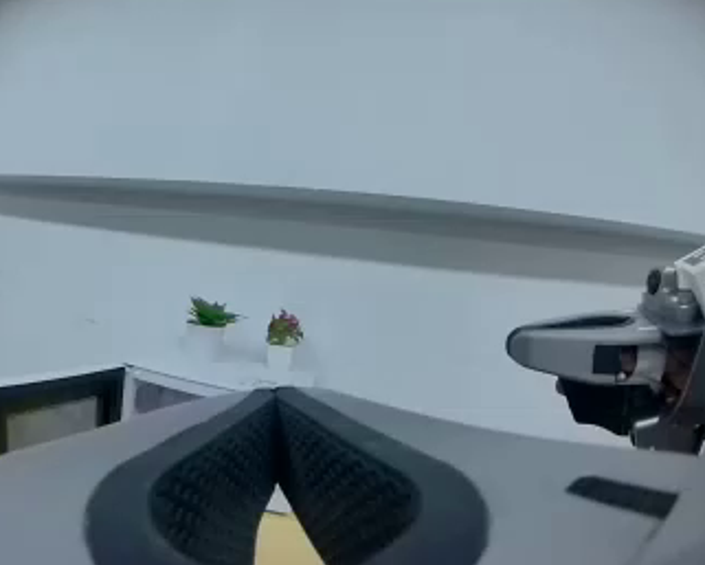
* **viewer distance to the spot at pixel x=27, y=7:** 82 cm
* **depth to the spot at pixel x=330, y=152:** 84 cm
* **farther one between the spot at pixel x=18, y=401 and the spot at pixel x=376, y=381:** The spot at pixel x=376, y=381
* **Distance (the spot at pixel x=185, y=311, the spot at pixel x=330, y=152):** 67 cm
